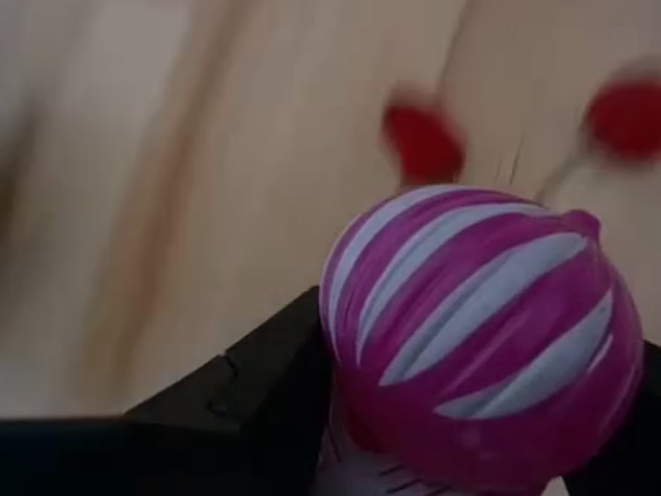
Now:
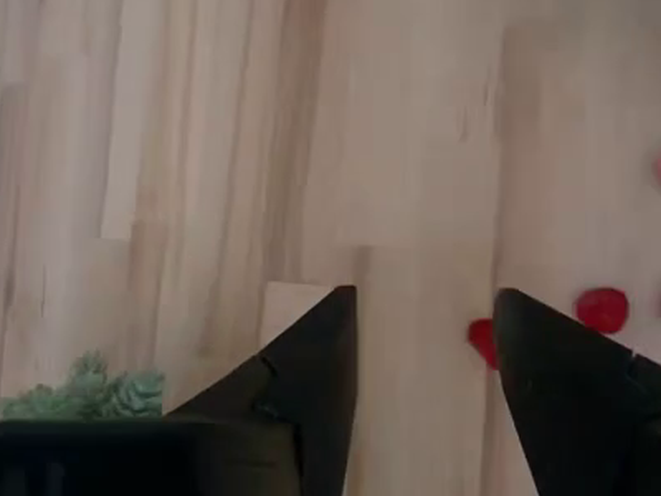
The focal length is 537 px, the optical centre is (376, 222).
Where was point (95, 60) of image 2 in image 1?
out of view
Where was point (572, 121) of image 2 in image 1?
out of view
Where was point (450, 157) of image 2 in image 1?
out of view
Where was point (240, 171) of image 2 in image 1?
out of view
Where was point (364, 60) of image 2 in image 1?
out of view
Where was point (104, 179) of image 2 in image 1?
out of view
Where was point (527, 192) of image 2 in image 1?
out of view
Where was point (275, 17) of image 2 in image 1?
out of view
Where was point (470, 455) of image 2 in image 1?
hidden
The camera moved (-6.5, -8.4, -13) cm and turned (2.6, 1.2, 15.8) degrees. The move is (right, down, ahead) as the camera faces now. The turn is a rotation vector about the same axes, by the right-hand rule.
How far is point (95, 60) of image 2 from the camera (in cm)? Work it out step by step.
Same point in image 1: out of view, so can't triangulate
Estimated depth ≈ 36.5 cm
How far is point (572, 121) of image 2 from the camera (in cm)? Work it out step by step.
Same point in image 1: out of view, so can't triangulate
Estimated depth ≈ 30.1 cm
